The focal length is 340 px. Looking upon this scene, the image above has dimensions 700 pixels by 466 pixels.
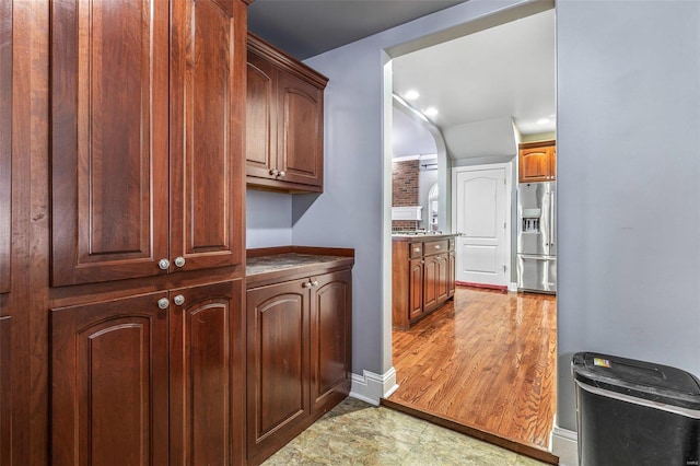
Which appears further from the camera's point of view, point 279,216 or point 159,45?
point 279,216

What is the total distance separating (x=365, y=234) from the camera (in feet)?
7.71

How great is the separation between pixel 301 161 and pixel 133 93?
1.26 m

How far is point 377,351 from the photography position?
7.54 ft

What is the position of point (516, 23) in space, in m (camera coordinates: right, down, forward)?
(1.25, -1.57, 2.55)

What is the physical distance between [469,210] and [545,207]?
1.19 m

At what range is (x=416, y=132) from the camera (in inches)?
231

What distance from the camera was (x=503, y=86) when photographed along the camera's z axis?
12.5 feet

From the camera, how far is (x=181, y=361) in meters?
1.27

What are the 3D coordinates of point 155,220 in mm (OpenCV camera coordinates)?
(-682, -44, 1194)

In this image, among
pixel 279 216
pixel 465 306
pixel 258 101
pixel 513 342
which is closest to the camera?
pixel 258 101

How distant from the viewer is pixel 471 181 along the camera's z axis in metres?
6.04

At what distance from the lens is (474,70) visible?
3.41 m

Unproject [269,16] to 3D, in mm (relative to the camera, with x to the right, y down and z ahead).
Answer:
(-495, -1331, 2094)

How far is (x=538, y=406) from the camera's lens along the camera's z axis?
2.18m

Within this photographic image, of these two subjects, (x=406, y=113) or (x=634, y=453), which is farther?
(x=406, y=113)

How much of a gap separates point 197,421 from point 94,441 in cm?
36

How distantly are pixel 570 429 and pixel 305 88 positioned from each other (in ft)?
8.24

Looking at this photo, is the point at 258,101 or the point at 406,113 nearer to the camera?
the point at 258,101

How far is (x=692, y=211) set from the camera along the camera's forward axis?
1438mm

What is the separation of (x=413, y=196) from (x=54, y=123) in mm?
7024

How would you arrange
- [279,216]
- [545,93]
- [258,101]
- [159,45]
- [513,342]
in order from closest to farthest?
[159,45] < [258,101] < [279,216] < [513,342] < [545,93]

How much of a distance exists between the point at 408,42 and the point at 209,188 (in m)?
1.62
